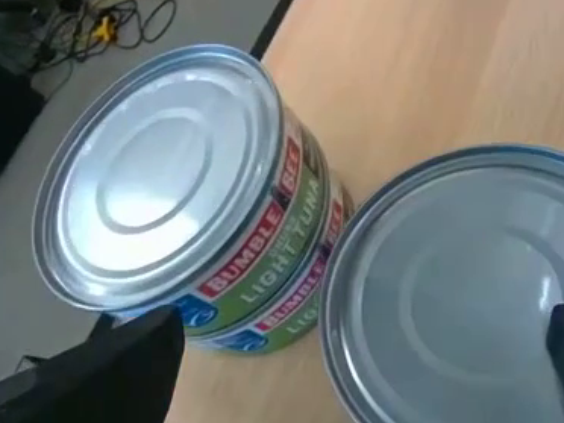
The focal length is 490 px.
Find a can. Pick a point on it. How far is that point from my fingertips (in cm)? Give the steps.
Where the fingertips would meet: pixel (371, 325), depth ≈ 11.0 cm
Can: pixel (181, 203), depth ≈ 12.1 cm
Ahead = object depth - fingertip depth = 12.1 - 11.0 = 1.1 cm
Right of the fingertips ≈ -4.6 cm
Down from the fingertips ≈ -2.8 cm
Distance = √(ahead² + right² + down²) = √(1.1² + (-4.6)² + (-2.8)²) = 5.5 cm
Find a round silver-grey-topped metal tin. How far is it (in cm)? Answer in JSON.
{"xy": [505, 232], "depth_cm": 11.3}
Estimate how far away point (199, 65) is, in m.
0.14
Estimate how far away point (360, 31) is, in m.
0.21
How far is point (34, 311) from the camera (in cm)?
171.9
